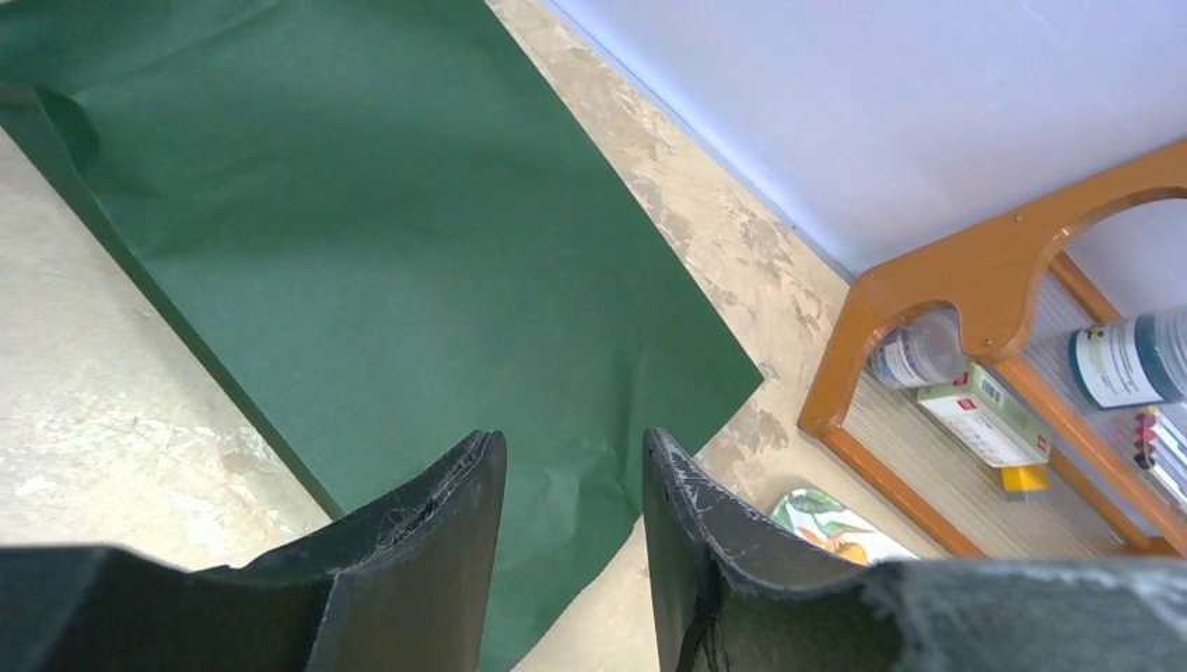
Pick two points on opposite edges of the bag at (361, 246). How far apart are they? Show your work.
True span ≈ 24.3 cm
Opposite edges: (213, 372), (550, 88)
Span in pixels = sqrt((550 - 213)^2 + (372 - 88)^2) = 441 px
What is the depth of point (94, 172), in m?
0.266
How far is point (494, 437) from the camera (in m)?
0.137
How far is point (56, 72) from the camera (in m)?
0.273
